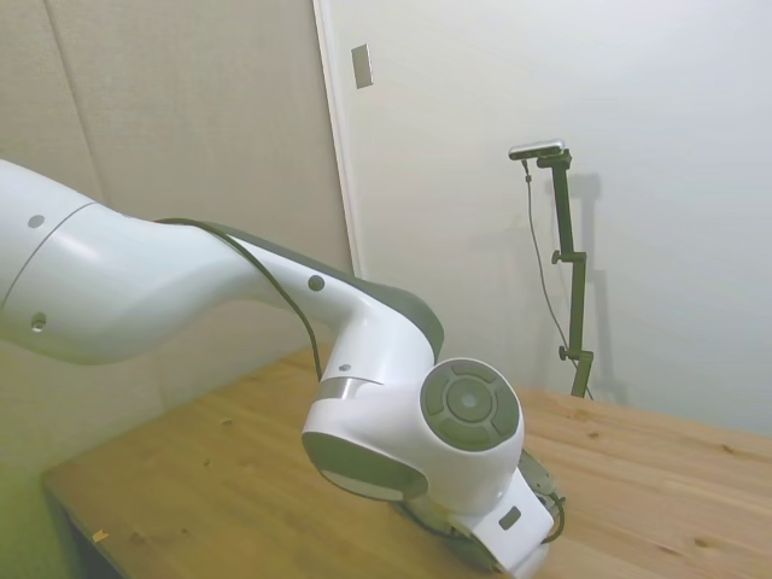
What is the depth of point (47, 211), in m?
0.297
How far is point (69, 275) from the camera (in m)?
0.287
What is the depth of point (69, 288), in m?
0.287
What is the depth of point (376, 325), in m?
0.414
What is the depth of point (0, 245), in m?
0.280
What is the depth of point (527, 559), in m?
0.425
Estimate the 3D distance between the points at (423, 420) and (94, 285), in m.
0.230
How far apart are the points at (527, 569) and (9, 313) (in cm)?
45.6
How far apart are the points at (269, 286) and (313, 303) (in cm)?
4.2
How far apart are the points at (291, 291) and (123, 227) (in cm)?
13.7
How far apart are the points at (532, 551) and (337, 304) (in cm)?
28.5
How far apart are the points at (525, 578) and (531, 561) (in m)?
0.022
